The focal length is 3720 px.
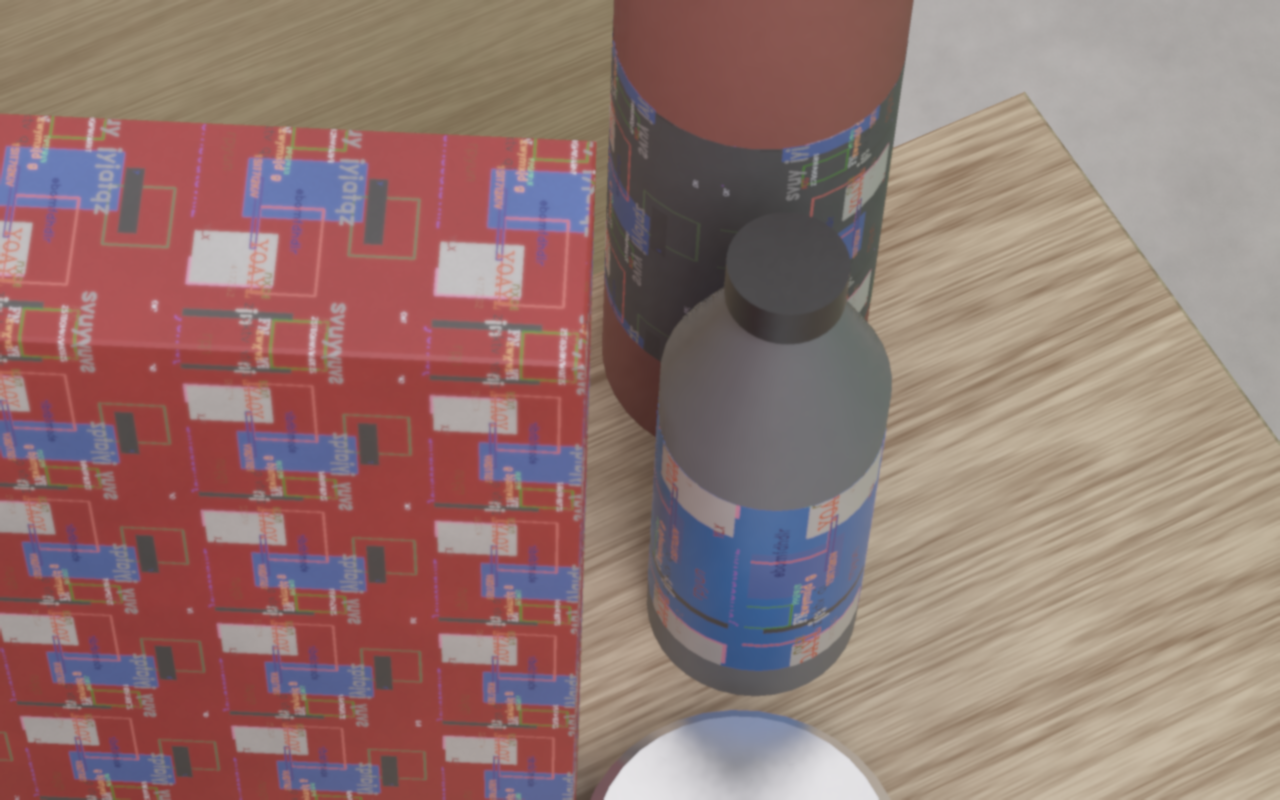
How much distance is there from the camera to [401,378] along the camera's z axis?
752 millimetres

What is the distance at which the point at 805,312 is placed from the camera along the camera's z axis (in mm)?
888

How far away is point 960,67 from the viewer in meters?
2.276

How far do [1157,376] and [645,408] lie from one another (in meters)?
0.151

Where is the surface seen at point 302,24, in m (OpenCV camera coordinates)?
(-0.124, -0.138, 1.368)

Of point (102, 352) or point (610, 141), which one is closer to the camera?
point (102, 352)

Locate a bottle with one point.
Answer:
(766, 465)

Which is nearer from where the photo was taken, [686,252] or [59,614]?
[59,614]

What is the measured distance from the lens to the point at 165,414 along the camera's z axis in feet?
2.516

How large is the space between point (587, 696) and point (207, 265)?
0.294 m

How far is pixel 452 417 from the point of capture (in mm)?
764

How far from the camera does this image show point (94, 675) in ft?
2.839

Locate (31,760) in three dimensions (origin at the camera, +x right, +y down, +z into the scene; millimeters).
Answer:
(-148, 88, 904)

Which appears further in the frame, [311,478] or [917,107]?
[917,107]

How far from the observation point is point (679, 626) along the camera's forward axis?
100.6 cm

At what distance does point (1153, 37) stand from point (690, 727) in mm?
1387

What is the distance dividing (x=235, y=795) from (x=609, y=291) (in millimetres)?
198

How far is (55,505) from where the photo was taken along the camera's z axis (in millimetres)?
800
